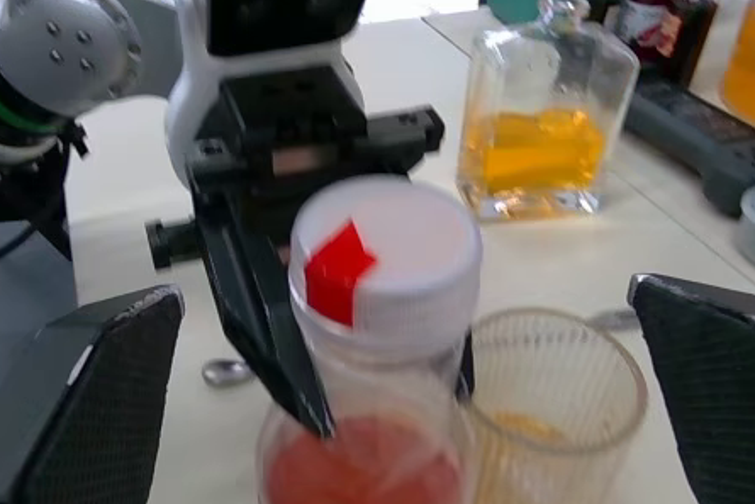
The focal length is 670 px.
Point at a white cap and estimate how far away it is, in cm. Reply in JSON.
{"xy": [384, 270], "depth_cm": 11.2}
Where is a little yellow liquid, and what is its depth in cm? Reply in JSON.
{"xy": [520, 158], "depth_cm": 43.3}
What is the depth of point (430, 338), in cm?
12.0
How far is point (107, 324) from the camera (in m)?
0.077
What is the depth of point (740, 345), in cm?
7.6
